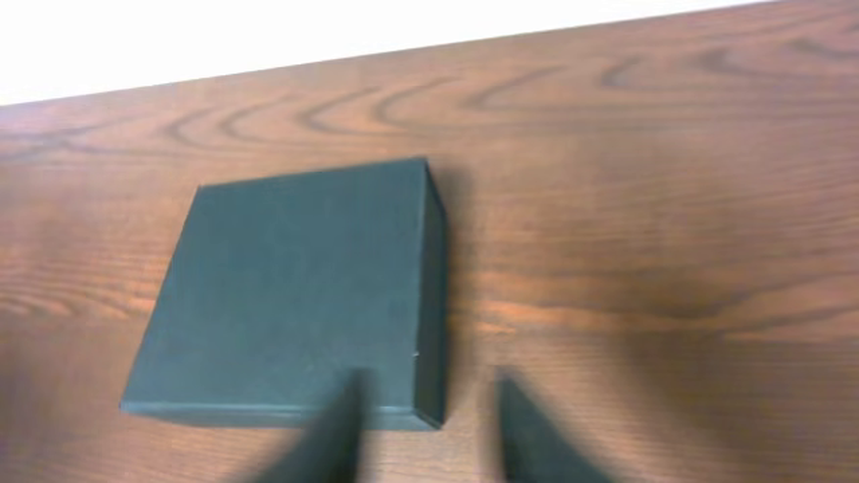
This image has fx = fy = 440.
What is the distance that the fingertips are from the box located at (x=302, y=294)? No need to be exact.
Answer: 22cm
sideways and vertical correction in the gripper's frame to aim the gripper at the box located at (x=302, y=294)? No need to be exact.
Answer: left by 8cm, then down by 8cm
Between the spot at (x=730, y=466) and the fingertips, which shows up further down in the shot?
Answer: the spot at (x=730, y=466)
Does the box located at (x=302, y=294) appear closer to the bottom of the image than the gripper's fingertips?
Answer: no
